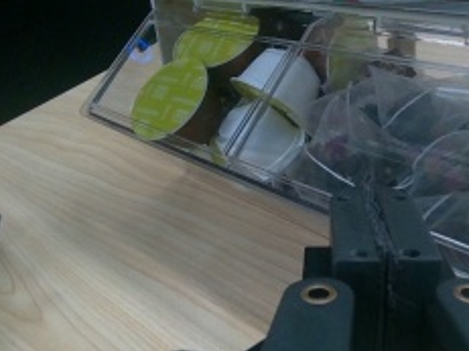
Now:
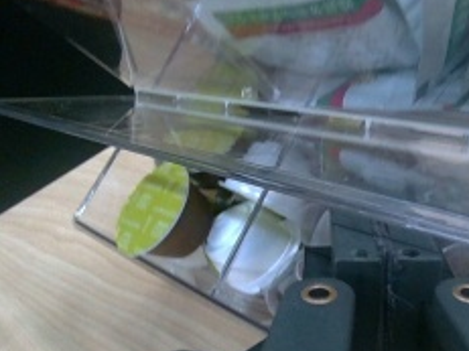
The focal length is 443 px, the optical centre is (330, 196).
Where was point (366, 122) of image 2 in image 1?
[377, 20]
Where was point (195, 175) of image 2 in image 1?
[212, 70]
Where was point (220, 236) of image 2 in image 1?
[231, 127]
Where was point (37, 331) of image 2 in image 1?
[48, 225]
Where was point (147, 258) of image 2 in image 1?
[166, 143]
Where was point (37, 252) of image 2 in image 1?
[41, 160]
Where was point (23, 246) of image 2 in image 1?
[26, 154]
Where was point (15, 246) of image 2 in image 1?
[17, 154]
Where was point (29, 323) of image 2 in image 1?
[39, 218]
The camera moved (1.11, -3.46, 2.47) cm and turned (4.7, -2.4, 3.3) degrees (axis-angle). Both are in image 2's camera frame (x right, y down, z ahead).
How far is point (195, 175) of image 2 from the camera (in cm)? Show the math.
In image 1: (212, 70)
Lens distortion: small
Without the rotation = (212, 70) rotated by (-4.7, 2.4, -3.3) degrees = (228, 116)
Shift in y = 116 − 175 = -59 px
Pixels from centre = 116 − 196 = -80 px
Depth = (focal length × move down − pixels from centre × move ahead) / shift = (443 × (-3.46) − (-80) × 2.47) / (-59) = (-1532.78 − (-197.6)) / (-59) = -1335.18 / (-59) = 22.6 cm
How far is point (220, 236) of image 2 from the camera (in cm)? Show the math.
In image 1: (231, 127)
Lens distortion: small
Without the rotation = (231, 127) rotated by (-4.7, 2.4, -3.3) degrees = (248, 169)
Shift in y = 169 − 236 = -67 px
Pixels from centre = 169 − 196 = -27 px
Depth = (focal length × move down − pixels from centre × move ahead) / shift = (443 × (-3.46) − (-27) × 2.47) / (-67) = (-1532.78 − (-66.69)) / (-67) = -1466.09 / (-67) = 21.9 cm
